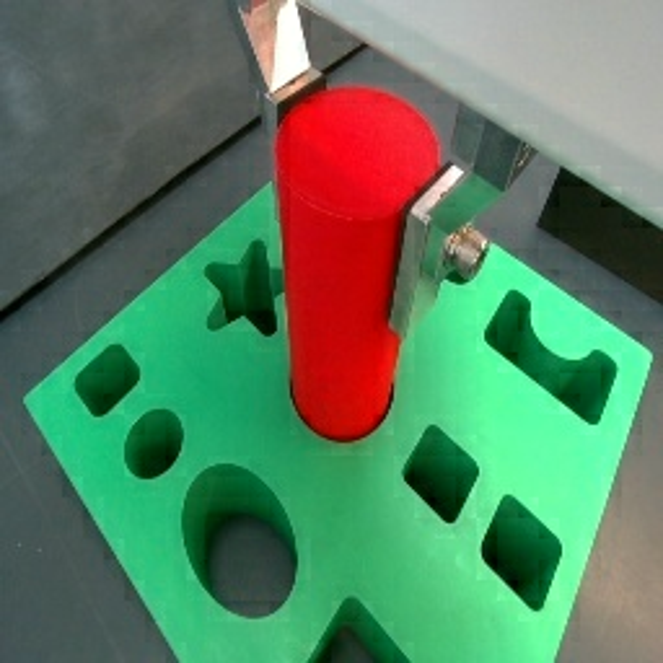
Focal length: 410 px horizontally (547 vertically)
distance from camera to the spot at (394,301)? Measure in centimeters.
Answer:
It's 13.5 cm away.
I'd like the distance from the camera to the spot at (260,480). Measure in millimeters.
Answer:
The depth is 181 mm.
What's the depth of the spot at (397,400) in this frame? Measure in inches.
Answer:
Depth: 7.8 in.
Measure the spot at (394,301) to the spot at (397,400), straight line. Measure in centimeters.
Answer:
Straight line: 7.3 cm.
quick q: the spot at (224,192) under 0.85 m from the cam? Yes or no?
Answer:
yes
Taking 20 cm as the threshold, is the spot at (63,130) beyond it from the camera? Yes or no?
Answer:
yes
